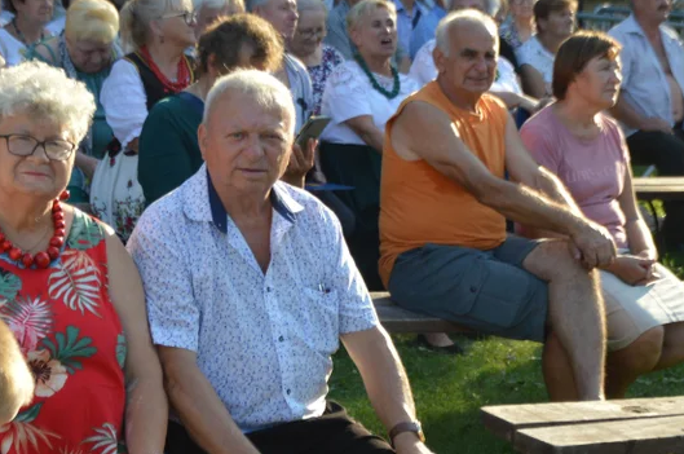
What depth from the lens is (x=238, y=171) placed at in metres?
3.65

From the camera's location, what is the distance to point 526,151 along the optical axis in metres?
5.54

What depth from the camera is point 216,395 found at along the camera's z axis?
3604mm

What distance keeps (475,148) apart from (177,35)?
135 cm

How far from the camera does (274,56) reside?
4.85 meters

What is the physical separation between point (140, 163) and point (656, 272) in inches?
77.1

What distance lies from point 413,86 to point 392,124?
7.77 ft

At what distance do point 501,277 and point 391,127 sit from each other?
2.24ft

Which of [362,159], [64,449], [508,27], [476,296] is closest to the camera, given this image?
[64,449]

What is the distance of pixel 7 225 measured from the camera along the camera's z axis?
3.43m

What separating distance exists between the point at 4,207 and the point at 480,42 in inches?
92.2

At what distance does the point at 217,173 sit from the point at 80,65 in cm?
317

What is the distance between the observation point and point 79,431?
336cm

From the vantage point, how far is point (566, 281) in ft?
17.1

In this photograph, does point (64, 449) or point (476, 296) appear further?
point (476, 296)

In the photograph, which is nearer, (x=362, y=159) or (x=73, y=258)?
(x=73, y=258)

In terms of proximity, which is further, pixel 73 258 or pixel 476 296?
pixel 476 296

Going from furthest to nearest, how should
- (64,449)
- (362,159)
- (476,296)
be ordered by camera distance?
(362,159), (476,296), (64,449)

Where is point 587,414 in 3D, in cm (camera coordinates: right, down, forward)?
(68, 52, 420)

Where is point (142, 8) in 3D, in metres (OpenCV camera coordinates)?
(-0.79, -0.87, 5.94)

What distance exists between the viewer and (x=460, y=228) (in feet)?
17.7

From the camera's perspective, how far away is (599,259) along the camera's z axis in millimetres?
5193

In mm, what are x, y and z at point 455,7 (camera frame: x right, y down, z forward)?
(632, -1224, 8411)
